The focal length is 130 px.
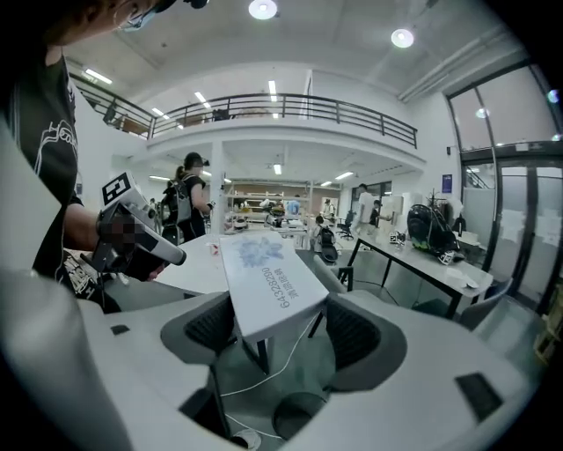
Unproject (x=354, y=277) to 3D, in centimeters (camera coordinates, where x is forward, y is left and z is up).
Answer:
(179.6, -113.4, -73.4)

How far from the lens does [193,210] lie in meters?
1.099

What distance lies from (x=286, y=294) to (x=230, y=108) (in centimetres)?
395.9

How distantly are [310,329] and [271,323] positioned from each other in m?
1.228

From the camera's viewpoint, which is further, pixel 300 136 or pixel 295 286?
pixel 300 136

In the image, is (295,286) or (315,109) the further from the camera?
(315,109)

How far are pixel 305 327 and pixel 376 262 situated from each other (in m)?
2.242

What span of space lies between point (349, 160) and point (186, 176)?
433.1 cm

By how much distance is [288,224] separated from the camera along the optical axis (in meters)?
3.493

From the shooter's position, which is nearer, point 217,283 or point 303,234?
point 217,283

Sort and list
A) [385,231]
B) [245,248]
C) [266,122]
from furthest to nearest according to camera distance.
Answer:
[385,231] → [266,122] → [245,248]

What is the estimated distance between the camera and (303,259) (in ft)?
8.154

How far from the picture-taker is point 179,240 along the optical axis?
974 millimetres

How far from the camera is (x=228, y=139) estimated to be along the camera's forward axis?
2.444m

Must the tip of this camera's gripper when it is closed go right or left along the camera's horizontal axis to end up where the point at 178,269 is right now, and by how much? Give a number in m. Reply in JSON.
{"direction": "left", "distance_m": 0.390}

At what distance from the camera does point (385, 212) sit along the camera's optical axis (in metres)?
3.650

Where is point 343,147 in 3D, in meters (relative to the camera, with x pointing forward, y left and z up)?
(2.526, -1.413, 1.823)

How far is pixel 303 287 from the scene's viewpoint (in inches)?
3.34

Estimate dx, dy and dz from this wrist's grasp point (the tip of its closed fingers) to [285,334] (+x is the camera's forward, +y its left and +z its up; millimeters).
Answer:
(814, -52, -801)

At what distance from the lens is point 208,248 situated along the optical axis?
0.688 metres

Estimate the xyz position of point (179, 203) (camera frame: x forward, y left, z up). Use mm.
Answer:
(954, 850, 223)

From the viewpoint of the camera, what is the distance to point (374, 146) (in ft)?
7.832

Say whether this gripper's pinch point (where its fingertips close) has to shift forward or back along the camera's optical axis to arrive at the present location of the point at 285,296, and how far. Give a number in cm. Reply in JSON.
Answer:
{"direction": "back", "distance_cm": 2.7}

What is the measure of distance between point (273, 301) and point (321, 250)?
273.1 centimetres

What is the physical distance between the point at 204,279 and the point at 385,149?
13.045 ft

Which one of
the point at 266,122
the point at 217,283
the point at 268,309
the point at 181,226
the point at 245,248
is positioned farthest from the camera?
the point at 266,122

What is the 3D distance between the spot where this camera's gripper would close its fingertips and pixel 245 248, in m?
0.043
